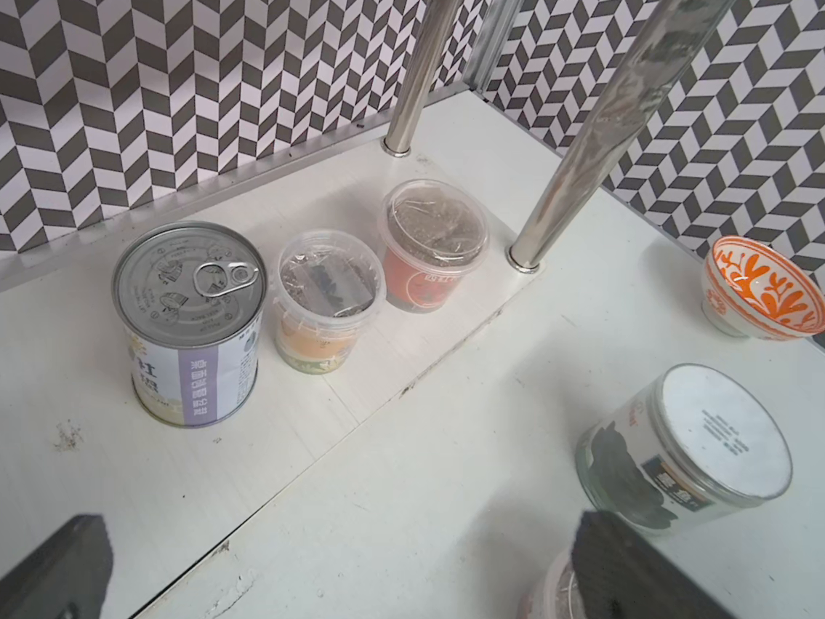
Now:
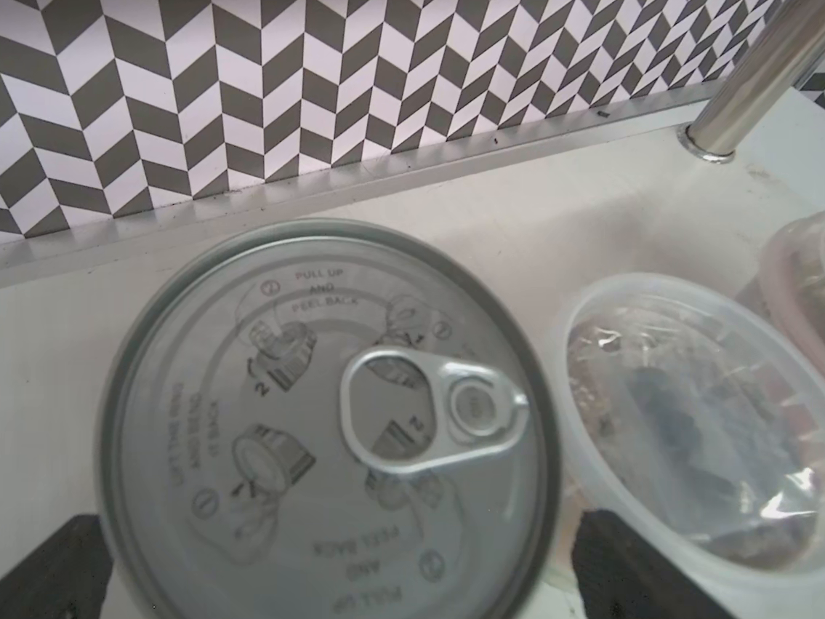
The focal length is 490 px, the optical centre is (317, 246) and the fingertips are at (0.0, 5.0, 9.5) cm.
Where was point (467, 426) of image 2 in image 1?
[238, 280]
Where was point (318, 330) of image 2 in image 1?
[182, 261]
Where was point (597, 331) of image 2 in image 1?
[296, 255]
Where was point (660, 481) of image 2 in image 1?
[318, 302]
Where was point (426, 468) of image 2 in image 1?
[224, 293]
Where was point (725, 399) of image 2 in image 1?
[345, 271]
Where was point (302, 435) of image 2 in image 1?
[182, 292]
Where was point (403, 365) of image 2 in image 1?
[214, 267]
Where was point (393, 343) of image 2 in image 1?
[211, 260]
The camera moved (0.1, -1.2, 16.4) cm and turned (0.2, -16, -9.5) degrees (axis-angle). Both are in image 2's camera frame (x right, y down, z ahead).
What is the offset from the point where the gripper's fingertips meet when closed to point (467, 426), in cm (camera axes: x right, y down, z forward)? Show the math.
Match in image 1: (238, 280)
Lens distortion: small
Corrected for the turn = (238, 280) rotated by (-0.2, 16, 9.5) degrees = (371, 279)
Parallax in y = 279 - 426 = -147 px
Pixels from centre = 279 - 246 = 33 px
Depth = (focal length * move down - pixels from centre * move ahead) / parallax = (490 * (-1.2) - 33 * 16.4) / (-147) = (-588 - 541.2) / (-147) = -1129.2 / (-147) = 7.7 cm
Right of the camera ~ 2.3 cm
Down from the camera ~ 2.6 cm
Offset = (right, down, depth) - fingertips = (2.3, 2.6, 7.7) - (0.0, 5.0, 9.5) = (2.3, -2.4, -1.8) cm
Would the fingertips close on that exact spot? no
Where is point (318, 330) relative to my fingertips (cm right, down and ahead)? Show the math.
Match in image 1: (182, 261)
Lens distortion: small
Corrected for the turn = (182, 261) rotated by (-0.2, 16, 9.5) degrees = (321, 252)
Parallax in y = 252 - 330 = -78 px
Pixels from centre = 252 - 246 = 6 px
Depth = (focal length * move down - pixels from centre * move ahead) / parallax = (490 * (-1.2) - 6 * 16.4) / (-78) = (-588 - 98.4) / (-78) = -686.4 / (-78) = 8.8 cm
Right of the camera = (x - centre x) * depth / focal length = (318 - 317) * 8.8 / 490 = 0.0 cm
Down from the camera = (y - centre y) * depth / focal length = (330 - 246) * 8.8 / 490 = 1.5 cm
Offset = (right, down, depth) - fingertips = (0.0, 1.5, 8.8) - (0.0, 5.0, 9.5) = (0.0, -3.5, -0.7) cm
Would the fingertips close on that exact spot? no
